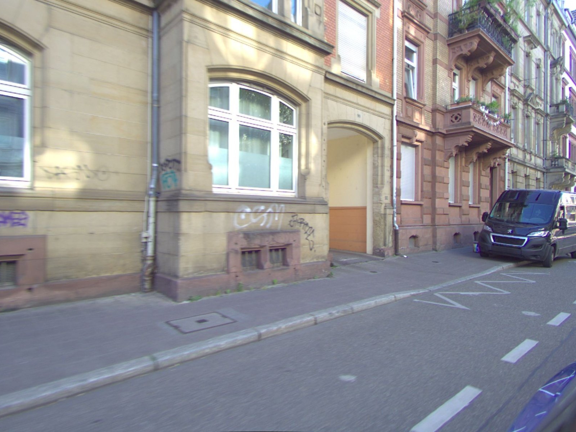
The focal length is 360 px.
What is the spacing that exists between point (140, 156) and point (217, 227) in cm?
189

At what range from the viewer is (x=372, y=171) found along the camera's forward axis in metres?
12.4

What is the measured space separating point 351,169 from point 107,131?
907 cm

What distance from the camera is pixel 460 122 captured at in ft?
46.9

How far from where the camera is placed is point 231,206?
21.0ft

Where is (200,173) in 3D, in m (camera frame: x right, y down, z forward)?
(-1.50, -0.70, 6.02)

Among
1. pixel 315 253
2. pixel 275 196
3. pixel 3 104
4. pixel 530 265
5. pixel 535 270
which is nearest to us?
pixel 3 104

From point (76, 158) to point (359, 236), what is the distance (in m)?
9.65

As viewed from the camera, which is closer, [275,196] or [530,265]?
[275,196]

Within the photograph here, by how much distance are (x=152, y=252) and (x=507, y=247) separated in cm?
1108

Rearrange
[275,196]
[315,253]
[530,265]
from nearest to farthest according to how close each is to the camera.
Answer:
[275,196]
[315,253]
[530,265]

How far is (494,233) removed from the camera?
40.7 feet

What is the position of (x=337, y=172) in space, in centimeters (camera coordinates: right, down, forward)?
(184, -159, 1362)

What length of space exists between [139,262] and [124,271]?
31 cm

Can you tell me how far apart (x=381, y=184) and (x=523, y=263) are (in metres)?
5.28

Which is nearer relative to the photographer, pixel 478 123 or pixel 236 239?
pixel 236 239

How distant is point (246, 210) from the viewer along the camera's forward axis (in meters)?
6.61

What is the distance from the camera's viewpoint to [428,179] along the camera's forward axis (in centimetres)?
1419

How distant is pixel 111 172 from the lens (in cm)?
596

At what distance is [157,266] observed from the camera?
20.5 feet

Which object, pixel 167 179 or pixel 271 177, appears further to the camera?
pixel 271 177

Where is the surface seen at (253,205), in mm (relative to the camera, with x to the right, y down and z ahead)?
(-656, -198, 6748)

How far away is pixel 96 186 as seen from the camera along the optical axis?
19.0 ft
